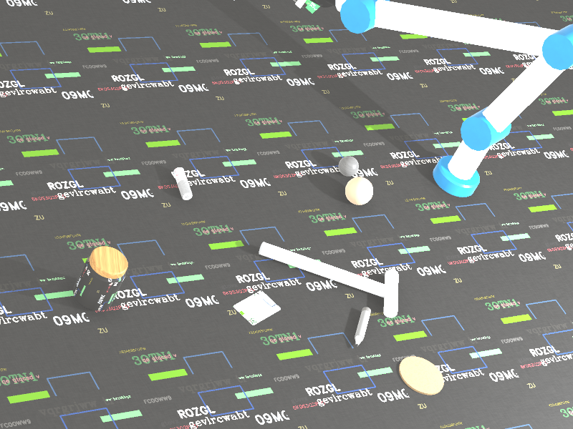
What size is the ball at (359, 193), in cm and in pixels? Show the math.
True span ≈ 5.6 cm
Edge pixels: (359, 176), (359, 204)
Span in pixels = 204 − 176 = 28 px
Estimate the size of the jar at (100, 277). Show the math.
True span ≈ 11.6 cm
Edge pixels: (86, 307), (115, 248)
Span in pixels = √((115 − 86)² + (307 − 248)²) = 66 px
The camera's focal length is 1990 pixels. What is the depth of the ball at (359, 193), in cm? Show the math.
Depth = focal length × true span / span in pixels = 1990 × 5.6 / 28 = 398.0 cm
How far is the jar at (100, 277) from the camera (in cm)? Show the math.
Depth = focal length × true span / span in pixels = 1990 × 11.6 / 66 = 349.8 cm
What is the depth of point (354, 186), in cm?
398.8
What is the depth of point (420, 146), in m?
4.258
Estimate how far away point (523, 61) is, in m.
4.668
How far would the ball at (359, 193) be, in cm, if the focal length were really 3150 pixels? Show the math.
Depth = focal length × true span / span in pixels = 3150 × 5.6 / 28 = 630.0 cm
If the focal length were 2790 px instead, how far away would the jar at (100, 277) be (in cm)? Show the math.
Depth = focal length × true span / span in pixels = 2790 × 11.6 / 66 = 490.4 cm
